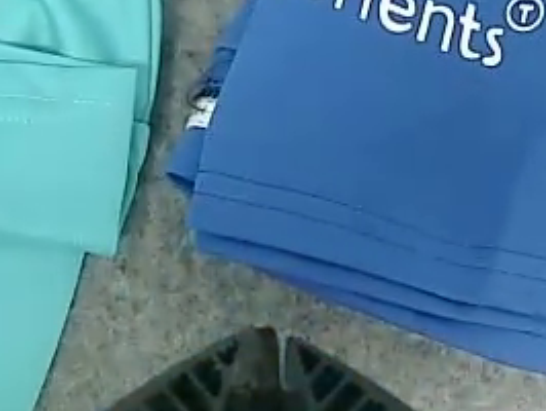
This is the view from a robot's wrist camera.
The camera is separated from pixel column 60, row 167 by 28.5 centimetres.
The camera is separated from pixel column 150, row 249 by 29.7 centimetres.
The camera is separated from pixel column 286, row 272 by 26.4 centimetres.
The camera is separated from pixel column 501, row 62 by 28.6 centimetres.
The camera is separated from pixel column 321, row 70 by 27.2 centimetres.
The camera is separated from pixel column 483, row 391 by 32.1 centimetres.
